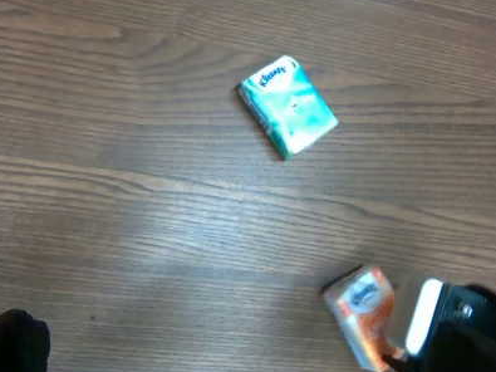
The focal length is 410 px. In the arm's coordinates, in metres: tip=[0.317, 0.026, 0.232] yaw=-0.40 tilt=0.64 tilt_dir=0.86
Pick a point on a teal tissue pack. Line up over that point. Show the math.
Teal tissue pack: at (289, 107)
Spot straight below the gripper: (166, 277)
Error right in the picture ≈ 0.093 m
Error up in the picture ≈ 0.139 m
Picture right, in the arm's axes = (cos(yaw), sin(yaw)) = (cos(-0.40), sin(-0.40)) = (0.921, -0.389)
Picture up, in the arm's axes = (-sin(yaw), cos(yaw)) = (0.389, 0.921)
Move = error right × picture right + error up × picture up = 0.093 × (0.921, -0.389) + 0.139 × (0.389, 0.921) = (0.140, 0.092) m
Goal = tip + move = (0.317, 0.026) + (0.140, 0.092) = (0.457, 0.118) m
Distance to move = √(0.140² + 0.092²) = 0.168 m
Lined up to begin with (within 0.02 m)? 0.168 ≥ 0.02, so no
